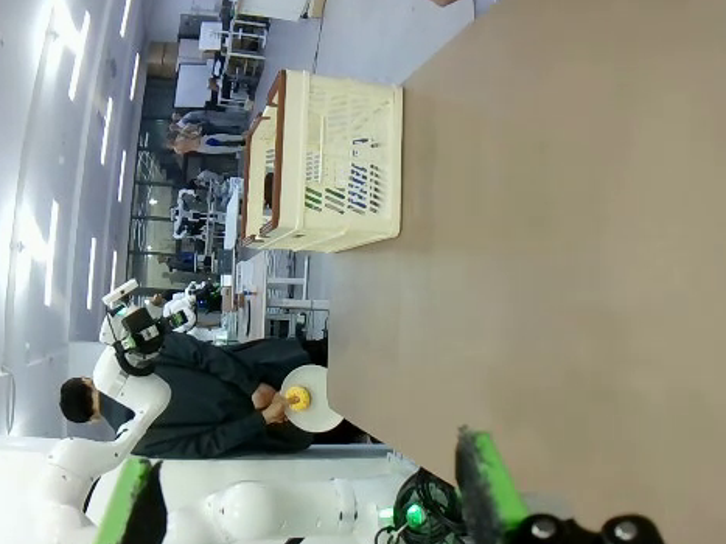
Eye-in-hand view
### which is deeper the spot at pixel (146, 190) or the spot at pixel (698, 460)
the spot at pixel (146, 190)

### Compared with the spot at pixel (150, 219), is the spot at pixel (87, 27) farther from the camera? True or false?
false

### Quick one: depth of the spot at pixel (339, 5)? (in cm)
417 cm

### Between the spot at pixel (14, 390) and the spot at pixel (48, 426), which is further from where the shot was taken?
the spot at pixel (48, 426)

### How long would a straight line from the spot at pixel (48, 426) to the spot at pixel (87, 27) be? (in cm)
335 cm

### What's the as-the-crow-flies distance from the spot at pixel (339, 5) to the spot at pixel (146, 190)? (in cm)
238 cm

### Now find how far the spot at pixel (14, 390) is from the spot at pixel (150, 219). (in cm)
212 cm

